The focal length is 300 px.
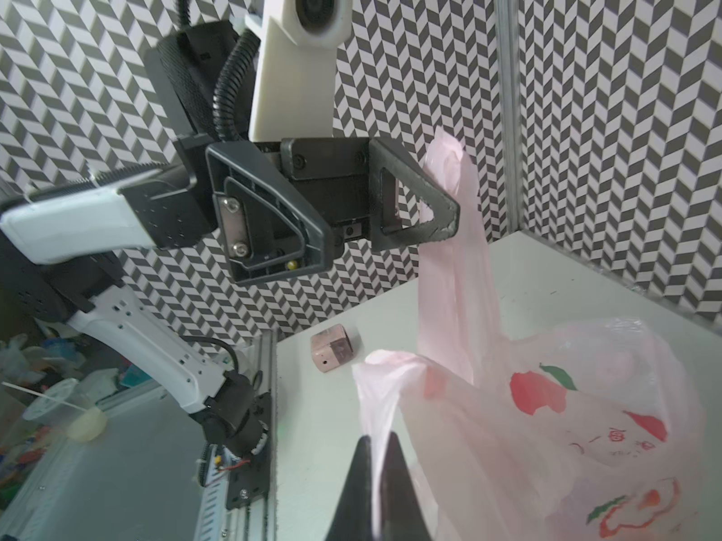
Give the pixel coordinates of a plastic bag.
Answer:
[583, 421]

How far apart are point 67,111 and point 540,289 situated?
0.941m

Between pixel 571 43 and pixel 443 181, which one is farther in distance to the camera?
pixel 571 43

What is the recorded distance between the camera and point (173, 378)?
0.423 meters

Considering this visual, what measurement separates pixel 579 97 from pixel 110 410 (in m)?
1.203

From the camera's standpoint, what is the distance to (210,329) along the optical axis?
2.525 feet

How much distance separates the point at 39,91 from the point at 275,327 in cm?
59.7

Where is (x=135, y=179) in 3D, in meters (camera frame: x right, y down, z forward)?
(-0.186, -0.070, 0.255)

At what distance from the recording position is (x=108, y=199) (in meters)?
0.255

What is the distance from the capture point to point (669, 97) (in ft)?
1.391

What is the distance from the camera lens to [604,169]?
0.550m

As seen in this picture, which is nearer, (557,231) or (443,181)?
(443,181)

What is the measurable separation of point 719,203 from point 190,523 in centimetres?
89.0

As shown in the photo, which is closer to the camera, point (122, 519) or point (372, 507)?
point (372, 507)

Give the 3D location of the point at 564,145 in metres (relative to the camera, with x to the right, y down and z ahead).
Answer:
(0.410, -0.237, 0.614)

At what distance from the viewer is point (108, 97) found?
1.795 feet

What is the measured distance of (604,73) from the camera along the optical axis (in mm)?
497

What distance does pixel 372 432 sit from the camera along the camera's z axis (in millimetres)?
83
